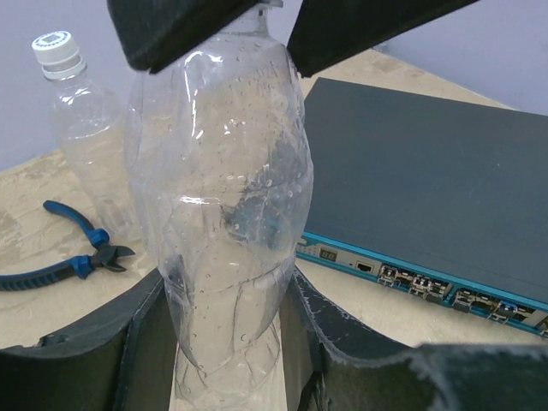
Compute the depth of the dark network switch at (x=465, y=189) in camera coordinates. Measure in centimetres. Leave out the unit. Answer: 38.2
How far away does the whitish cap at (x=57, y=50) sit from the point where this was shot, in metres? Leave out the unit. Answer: 0.266
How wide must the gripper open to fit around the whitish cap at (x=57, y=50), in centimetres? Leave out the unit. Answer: 3.0
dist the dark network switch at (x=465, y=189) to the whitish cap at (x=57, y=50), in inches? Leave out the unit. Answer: 15.5
